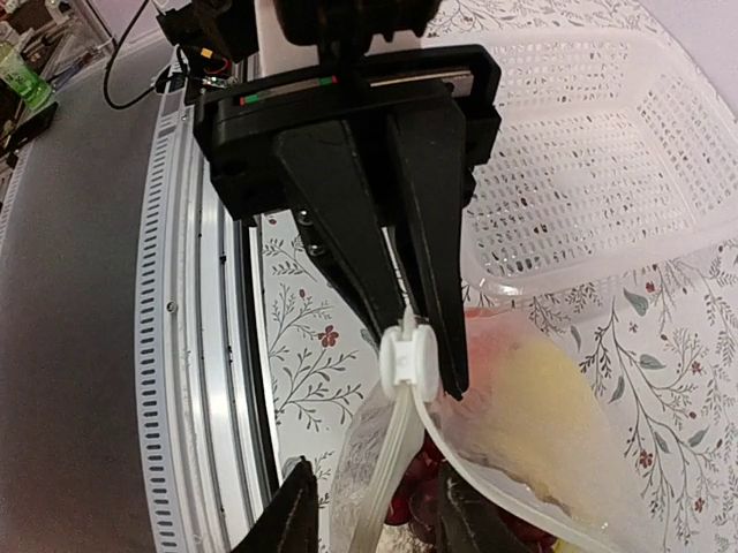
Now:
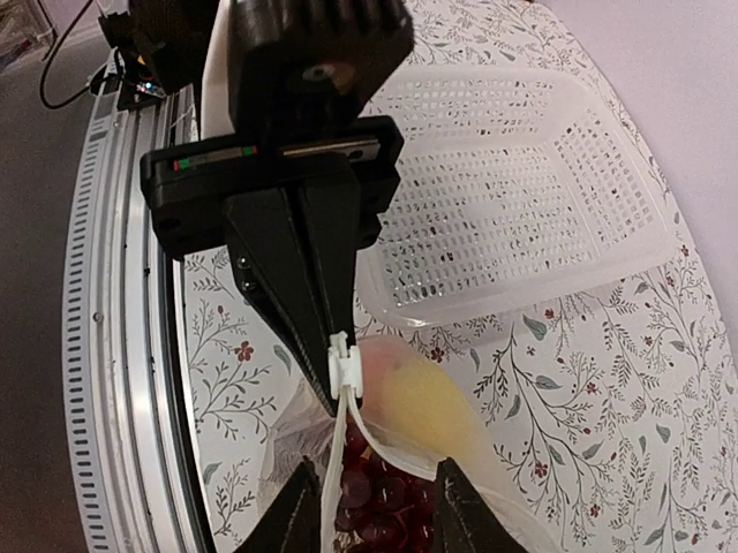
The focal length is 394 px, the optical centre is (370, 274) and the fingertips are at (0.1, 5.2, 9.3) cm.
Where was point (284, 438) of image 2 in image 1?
[361, 429]
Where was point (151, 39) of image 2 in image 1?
[214, 6]
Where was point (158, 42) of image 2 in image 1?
[222, 5]
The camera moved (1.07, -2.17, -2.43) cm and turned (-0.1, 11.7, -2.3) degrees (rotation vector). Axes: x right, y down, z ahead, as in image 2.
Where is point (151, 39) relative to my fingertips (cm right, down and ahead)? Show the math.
In image 1: (214, 6)
Lens distortion: too large to triangulate
Depth: about 16.9 cm
Right of the camera: about -12.3 cm
Down from the camera: about -13.1 cm
From the fingertips = (right, down, depth) - fingertips = (-12.3, -13.1, 16.9) - (0.1, 5.2, 9.3) = (-12.4, -18.3, 7.6) cm
Between the fingers? no
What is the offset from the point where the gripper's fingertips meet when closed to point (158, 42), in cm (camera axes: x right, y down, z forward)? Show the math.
In image 1: (222, 5)
Lens distortion: too large to triangulate
Depth: about 16.9 cm
Right of the camera: about -11.7 cm
Down from the camera: about -12.8 cm
From the fingertips = (right, down, depth) - fingertips = (-11.7, -12.8, 16.9) - (0.1, 5.2, 9.3) = (-11.8, -18.0, 7.6) cm
Between the fingers? no
